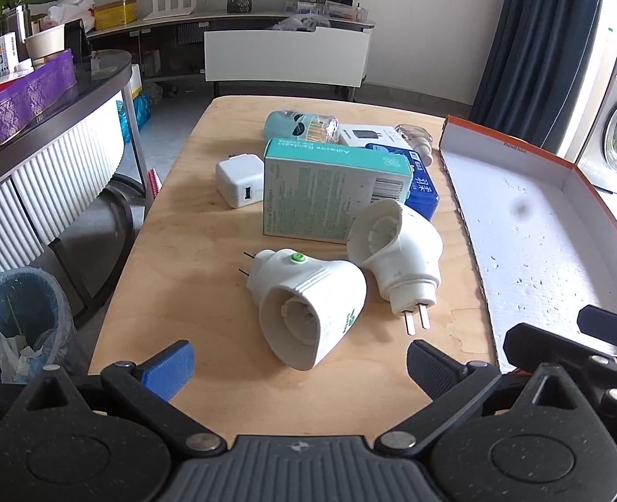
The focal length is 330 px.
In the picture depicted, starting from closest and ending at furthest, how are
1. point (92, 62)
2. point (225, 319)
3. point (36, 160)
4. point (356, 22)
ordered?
point (225, 319) → point (36, 160) → point (92, 62) → point (356, 22)

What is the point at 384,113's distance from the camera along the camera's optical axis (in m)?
0.473

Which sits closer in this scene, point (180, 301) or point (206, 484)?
point (206, 484)

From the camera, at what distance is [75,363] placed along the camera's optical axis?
1.033ft

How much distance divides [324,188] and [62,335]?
329 mm

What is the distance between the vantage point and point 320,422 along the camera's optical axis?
0.157 m

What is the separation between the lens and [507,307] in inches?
8.63

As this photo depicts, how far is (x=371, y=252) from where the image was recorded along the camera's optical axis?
0.217 metres

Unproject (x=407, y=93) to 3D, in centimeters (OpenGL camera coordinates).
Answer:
(53.3, 85.4, -158.5)

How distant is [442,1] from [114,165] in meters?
1.599

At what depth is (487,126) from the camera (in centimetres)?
134.9

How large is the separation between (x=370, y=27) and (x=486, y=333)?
129.8 cm

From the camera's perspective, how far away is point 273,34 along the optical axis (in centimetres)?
97.3

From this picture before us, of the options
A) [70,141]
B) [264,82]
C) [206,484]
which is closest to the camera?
[206,484]

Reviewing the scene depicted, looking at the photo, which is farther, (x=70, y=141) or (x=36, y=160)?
(x=70, y=141)

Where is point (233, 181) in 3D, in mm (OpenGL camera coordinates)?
(-60, 56, -257)

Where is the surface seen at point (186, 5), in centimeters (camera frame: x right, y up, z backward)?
(-54.8, 113.9, -113.3)

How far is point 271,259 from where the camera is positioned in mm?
182

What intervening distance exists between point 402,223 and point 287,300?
79 millimetres

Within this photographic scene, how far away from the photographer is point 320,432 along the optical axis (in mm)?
153

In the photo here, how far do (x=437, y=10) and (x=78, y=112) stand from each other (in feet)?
5.330

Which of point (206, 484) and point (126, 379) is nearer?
point (206, 484)

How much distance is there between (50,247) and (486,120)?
1.732 metres
